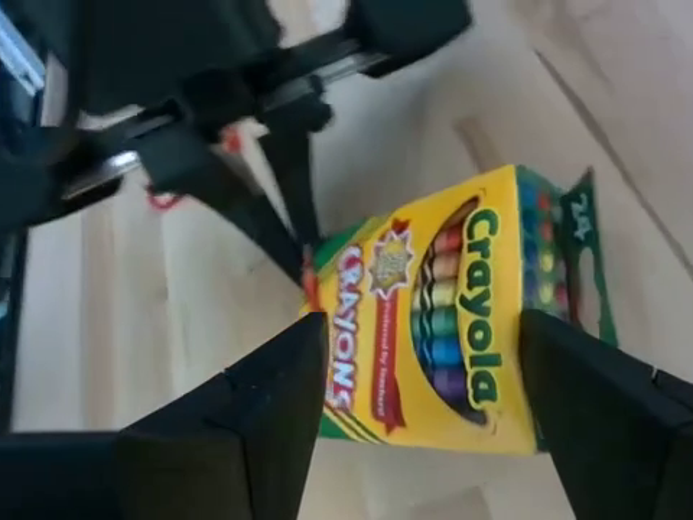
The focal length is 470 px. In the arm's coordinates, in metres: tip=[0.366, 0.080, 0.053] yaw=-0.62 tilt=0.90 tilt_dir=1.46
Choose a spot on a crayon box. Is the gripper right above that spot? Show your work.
Crayon box: at (438, 335)
Going straight down, the gripper lands at: (449, 345)
Gap right in the image ≈ -0.003 m
Gap up in the image ≈ 0.003 m
Image right, in the arm's axes = (cos(yaw), sin(yaw)) = (cos(-0.62), sin(-0.62)) = (0.814, -0.581)
Image up, in the arm's axes = (-sin(yaw), cos(yaw)) = (0.581, 0.814)
Move = gap right · image right + gap up · image up = -0.003 · (0.814, -0.581) + 0.003 · (0.581, 0.814) = (-0.001, 0.004) m
Goal = tip + move = (0.366, 0.080) + (-0.001, 0.004) = (0.365, 0.084) m
Distance to move = √((-0.001)² + 0.004²) = 0.004 m
Lined up (within 0.02 m)? 0.004 < 0.02, so yes
